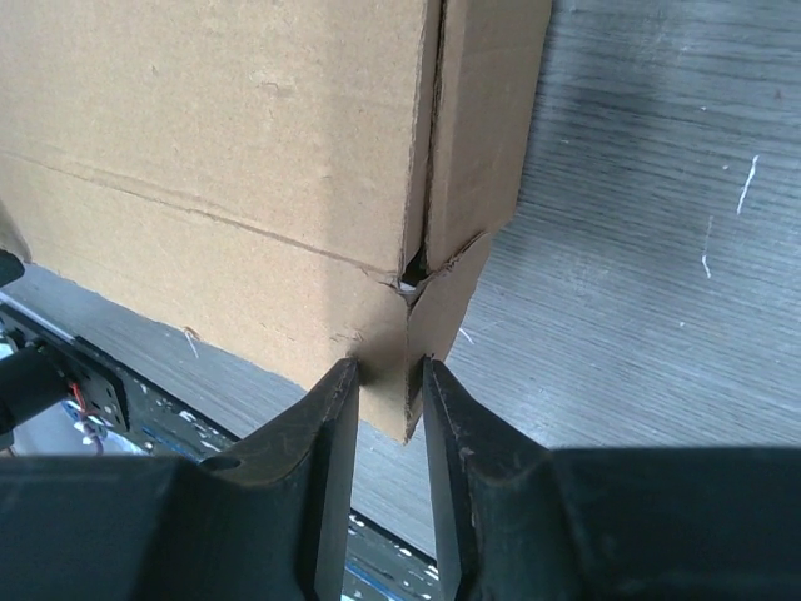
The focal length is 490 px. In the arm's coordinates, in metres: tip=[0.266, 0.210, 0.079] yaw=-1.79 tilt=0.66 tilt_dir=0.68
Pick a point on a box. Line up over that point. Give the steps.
Box: at (282, 178)
Where the gripper would land: (386, 365)
Error right in the image ≈ -0.023 m
Error up in the image ≈ 0.056 m
Image right, in the arm's axes = (cos(yaw), sin(yaw)) = (cos(-1.79), sin(-1.79)) = (-0.217, -0.976)
Image up, in the arm's axes = (-sin(yaw), cos(yaw)) = (0.976, -0.217)
Move = error right × image right + error up × image up = -0.023 × (-0.217, -0.976) + 0.056 × (0.976, -0.217) = (0.060, 0.010) m
New position = tip + move = (0.266, 0.210) + (0.060, 0.010) = (0.326, 0.220) m
Length of the move = √(0.060² + 0.010²) = 0.061 m
Lined up to begin with (within 0.02 m)? 0.061 ≥ 0.02, so no
